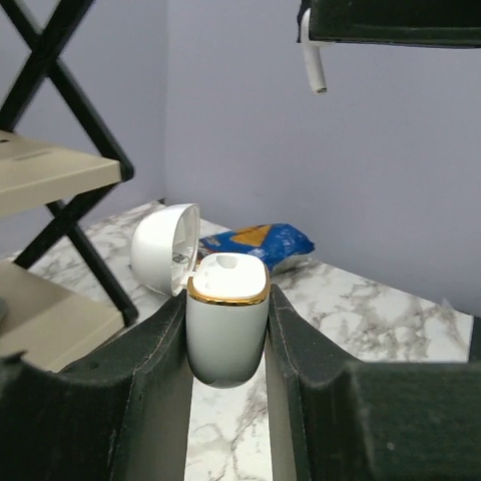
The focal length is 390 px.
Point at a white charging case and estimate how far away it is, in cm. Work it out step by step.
Location: (229, 285)
Edge pixels: (163, 210), (257, 366)
Span in the image = √((257 - 163)² + (366 - 210)²) = 182 px
Real span ≈ 5.3 cm
Depth = focal length × real span / span in the image = 390 × 5.3 / 182 = 11.4 cm
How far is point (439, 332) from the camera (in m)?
0.600
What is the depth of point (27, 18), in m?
0.432
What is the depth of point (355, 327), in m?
0.588
